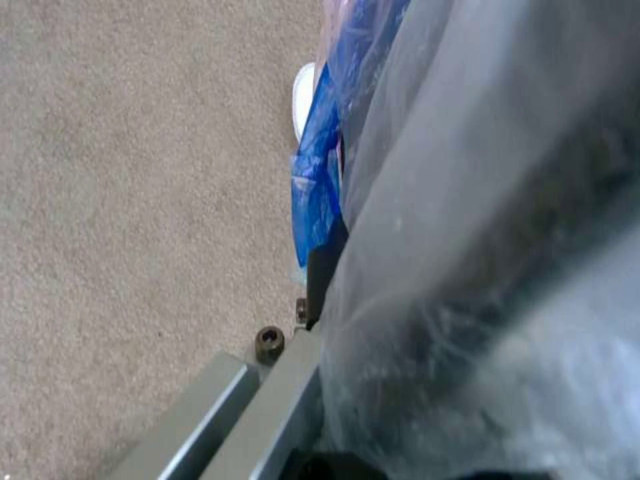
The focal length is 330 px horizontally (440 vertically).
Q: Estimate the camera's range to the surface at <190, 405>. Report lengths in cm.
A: Approximately 7.5cm.
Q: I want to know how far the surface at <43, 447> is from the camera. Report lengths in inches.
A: Approximately 12.8in.
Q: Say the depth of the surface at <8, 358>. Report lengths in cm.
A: Approximately 30.3cm.
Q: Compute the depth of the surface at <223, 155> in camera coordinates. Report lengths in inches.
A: Approximately 15.0in.
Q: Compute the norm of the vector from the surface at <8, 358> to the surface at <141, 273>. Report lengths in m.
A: Approximately 0.124m.
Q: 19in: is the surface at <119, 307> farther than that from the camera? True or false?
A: False.
